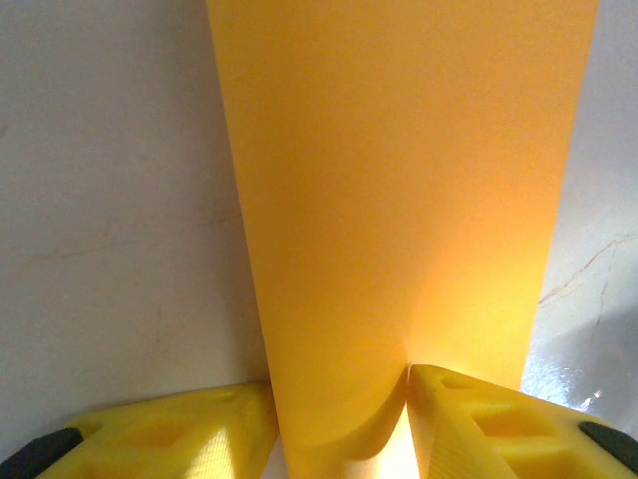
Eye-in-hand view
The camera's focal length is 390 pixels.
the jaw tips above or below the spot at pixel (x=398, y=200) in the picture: Below.
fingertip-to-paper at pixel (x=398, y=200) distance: 5 centimetres.
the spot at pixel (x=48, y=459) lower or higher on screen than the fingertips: Lower.
